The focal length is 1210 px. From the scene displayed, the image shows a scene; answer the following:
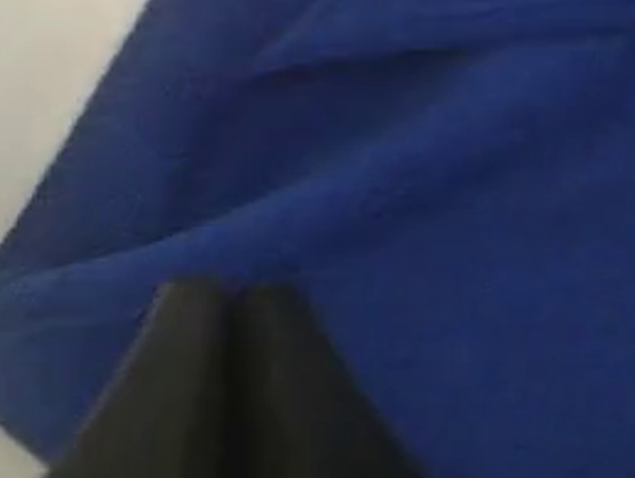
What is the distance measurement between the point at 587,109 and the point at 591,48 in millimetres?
11

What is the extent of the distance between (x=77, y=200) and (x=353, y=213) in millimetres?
58

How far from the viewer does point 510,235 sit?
0.723 ft

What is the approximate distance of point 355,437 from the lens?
3.57 inches

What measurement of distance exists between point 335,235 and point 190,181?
0.103ft

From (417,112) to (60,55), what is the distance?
7.6cm

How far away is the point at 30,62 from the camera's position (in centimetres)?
24.7

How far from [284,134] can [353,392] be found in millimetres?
138

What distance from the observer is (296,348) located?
103 mm

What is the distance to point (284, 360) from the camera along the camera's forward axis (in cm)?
10.1

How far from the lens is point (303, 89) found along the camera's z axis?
0.754 ft

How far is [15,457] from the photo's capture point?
0.255m

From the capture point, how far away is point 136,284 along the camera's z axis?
22.7 cm

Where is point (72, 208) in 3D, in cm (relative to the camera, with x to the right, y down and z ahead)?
(-4.9, -0.6, 24.3)

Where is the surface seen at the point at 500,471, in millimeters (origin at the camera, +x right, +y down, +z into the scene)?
(32, 40, 227)

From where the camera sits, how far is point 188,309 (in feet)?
0.359

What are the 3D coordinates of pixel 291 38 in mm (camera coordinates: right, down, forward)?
(-5, -37, 225)

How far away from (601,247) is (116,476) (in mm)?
148
